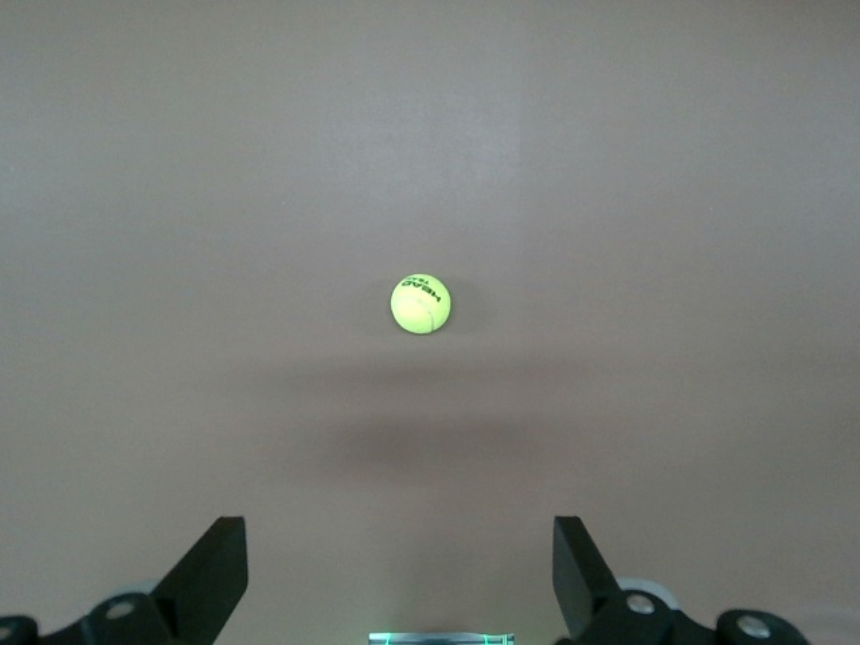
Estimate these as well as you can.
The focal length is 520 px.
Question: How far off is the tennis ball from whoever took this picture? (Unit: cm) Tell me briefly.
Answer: Depth: 56.0 centimetres.

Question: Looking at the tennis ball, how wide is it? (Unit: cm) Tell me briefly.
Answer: I'd say 6.5 centimetres.

